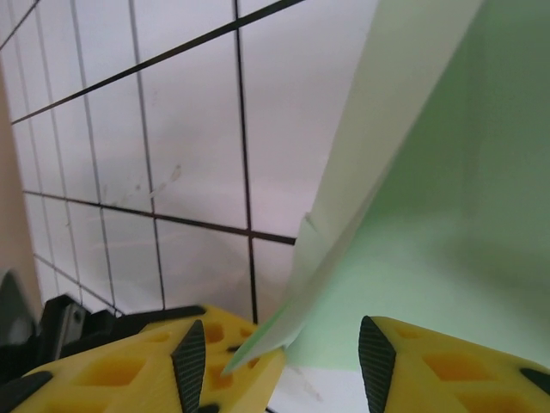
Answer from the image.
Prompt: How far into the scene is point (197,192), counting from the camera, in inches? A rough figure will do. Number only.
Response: 8

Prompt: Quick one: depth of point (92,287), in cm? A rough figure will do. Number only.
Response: 36

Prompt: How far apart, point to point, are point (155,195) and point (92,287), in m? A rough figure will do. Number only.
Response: 0.20

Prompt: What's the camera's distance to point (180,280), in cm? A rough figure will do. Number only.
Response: 23

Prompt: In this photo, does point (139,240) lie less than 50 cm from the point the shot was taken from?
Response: Yes.

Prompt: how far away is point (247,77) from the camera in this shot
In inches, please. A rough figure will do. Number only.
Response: 6

